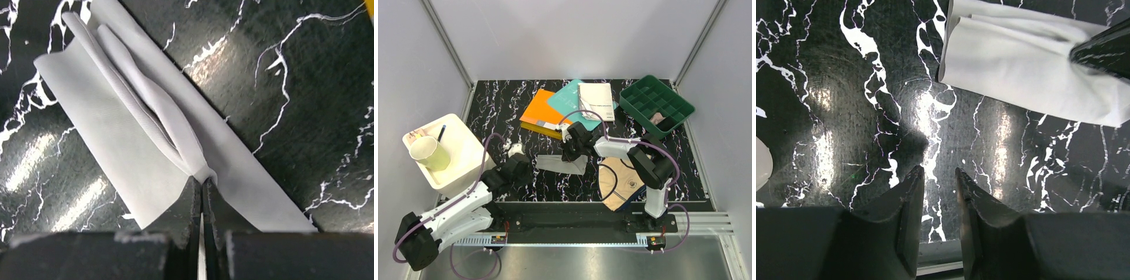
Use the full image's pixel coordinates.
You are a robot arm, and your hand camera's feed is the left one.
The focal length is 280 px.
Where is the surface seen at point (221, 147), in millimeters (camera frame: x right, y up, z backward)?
(19, -4, -150)

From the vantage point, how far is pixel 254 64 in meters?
0.140

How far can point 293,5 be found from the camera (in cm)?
12.9

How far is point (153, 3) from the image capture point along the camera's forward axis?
0.509 ft

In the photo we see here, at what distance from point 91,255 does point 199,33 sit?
136 mm

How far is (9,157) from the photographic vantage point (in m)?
0.220

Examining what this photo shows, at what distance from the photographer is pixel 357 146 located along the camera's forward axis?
0.128m

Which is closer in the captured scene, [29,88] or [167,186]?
[167,186]

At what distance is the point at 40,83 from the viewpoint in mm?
196

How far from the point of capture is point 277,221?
0.482 ft

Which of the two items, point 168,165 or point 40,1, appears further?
point 40,1

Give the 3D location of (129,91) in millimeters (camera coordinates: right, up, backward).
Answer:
(-32, 28, -159)

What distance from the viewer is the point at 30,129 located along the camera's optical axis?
20.7 centimetres

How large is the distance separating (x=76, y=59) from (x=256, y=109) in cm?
11.5

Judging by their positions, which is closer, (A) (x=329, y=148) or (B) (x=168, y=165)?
(A) (x=329, y=148)

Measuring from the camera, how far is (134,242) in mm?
34

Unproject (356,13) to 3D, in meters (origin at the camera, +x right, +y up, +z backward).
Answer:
(0.076, 0.057, -0.119)

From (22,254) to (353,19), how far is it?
0.476 ft

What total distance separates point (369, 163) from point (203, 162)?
0.082 m

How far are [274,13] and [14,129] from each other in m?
0.195

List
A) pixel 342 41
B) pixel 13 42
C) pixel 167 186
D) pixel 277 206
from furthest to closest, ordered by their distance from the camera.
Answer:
pixel 13 42 → pixel 167 186 → pixel 277 206 → pixel 342 41

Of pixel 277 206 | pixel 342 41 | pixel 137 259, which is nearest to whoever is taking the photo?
pixel 137 259
